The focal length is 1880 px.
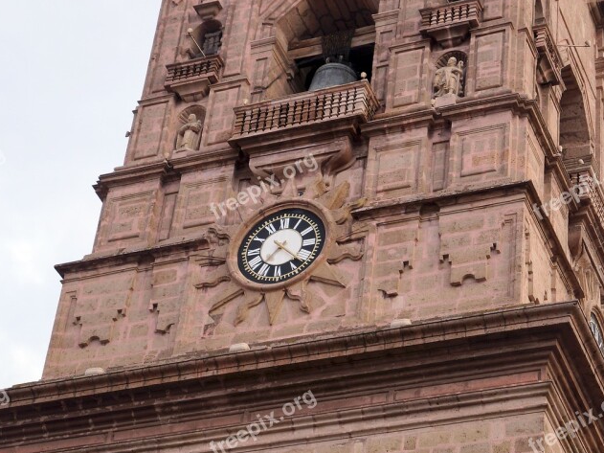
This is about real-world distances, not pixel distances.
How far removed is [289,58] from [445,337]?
10.6 metres

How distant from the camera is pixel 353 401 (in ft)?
97.4

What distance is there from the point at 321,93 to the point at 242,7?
13.9ft

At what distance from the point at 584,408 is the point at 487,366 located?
2.08m

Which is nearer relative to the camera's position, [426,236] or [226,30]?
[426,236]

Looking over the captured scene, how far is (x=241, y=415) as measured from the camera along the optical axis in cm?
3038

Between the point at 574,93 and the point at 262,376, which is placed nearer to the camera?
the point at 262,376

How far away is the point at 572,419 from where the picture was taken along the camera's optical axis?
2970cm

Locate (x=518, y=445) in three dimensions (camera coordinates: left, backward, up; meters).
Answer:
(-3.22, -28.10, -3.27)

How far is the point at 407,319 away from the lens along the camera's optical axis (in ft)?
99.5

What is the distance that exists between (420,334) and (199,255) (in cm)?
574

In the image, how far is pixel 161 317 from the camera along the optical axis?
33.0 meters

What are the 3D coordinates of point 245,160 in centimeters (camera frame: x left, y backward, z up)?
(105, -3492, 123)

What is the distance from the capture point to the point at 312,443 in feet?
96.8

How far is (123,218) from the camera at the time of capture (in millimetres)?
35095

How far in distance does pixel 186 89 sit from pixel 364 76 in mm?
4056

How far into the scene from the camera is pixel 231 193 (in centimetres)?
3446

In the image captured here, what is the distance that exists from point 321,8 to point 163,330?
9052mm

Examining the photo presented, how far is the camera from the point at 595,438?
30644 millimetres

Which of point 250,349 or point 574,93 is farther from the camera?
point 574,93

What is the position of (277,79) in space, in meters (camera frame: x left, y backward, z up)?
(0.49, -37.29, 2.92)
